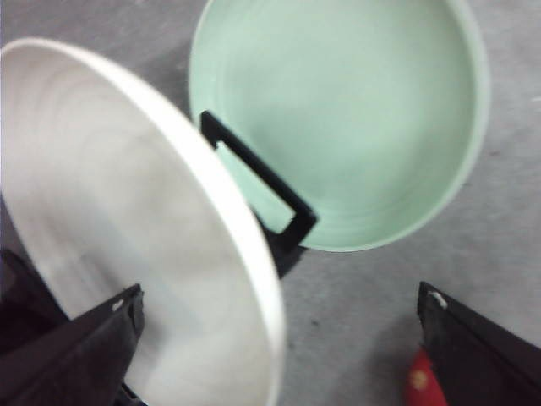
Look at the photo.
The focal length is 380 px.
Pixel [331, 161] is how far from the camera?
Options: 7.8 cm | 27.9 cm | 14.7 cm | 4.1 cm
27.9 cm
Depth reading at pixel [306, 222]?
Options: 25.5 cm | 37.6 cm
25.5 cm
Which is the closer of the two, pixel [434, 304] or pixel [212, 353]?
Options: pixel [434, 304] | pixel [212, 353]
pixel [434, 304]
